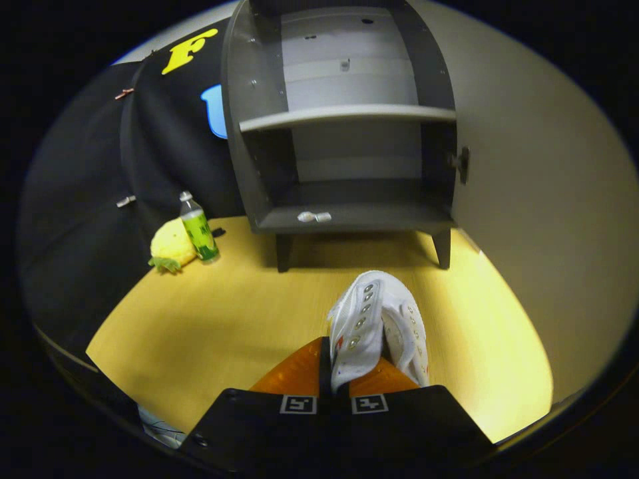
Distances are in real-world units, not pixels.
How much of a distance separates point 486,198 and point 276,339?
1.145ft

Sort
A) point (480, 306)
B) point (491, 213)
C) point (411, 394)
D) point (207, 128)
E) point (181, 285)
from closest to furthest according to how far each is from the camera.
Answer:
point (411, 394), point (491, 213), point (480, 306), point (181, 285), point (207, 128)

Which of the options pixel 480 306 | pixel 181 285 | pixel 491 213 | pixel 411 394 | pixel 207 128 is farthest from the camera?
pixel 207 128

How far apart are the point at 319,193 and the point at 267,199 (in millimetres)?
125

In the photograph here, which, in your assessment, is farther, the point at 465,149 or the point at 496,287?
the point at 496,287

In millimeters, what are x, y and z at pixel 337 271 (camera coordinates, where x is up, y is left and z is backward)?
(-68, -34, -407)

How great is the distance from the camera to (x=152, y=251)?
444 mm

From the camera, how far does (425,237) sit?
0.471 meters

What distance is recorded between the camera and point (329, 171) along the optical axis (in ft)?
1.835

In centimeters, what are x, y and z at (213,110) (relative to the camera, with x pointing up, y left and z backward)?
(50.6, 37.0, -54.8)

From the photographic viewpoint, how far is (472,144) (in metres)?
0.193

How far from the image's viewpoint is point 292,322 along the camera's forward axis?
0.309 m

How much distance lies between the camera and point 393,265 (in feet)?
1.307

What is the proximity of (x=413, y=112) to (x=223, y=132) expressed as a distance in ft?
2.009

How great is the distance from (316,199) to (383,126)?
0.279 meters

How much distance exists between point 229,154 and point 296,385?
744 mm

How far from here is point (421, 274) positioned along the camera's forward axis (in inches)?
14.39

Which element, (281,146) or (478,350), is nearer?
(478,350)

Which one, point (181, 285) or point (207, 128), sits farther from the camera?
point (207, 128)

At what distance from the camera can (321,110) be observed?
0.250 metres

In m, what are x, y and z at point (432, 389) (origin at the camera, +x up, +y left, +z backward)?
(-0.068, -0.043, -0.057)

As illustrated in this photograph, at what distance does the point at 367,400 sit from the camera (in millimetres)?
58

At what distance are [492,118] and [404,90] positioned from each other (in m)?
0.390
